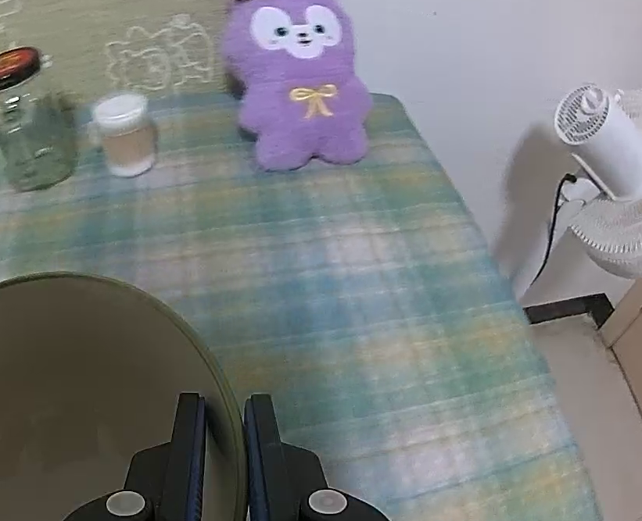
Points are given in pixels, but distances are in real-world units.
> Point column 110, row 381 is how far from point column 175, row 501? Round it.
0.08 meters.
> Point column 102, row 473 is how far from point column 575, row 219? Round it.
0.70 meters.
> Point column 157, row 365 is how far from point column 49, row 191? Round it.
0.40 meters.
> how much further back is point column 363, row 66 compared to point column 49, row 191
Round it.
0.15 meters.
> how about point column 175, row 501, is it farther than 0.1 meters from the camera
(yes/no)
No.
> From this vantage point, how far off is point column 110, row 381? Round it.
0.14 meters.
